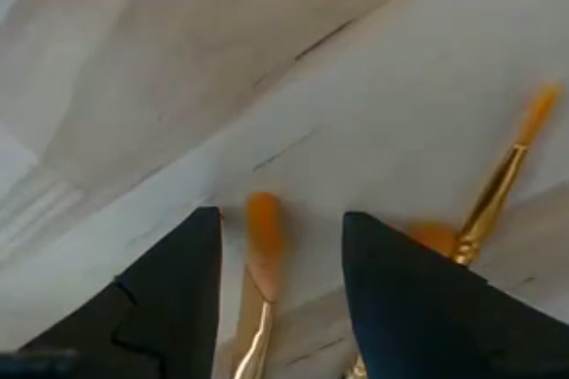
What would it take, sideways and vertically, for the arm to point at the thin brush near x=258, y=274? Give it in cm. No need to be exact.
left 0 centimetres and down 1 centimetre
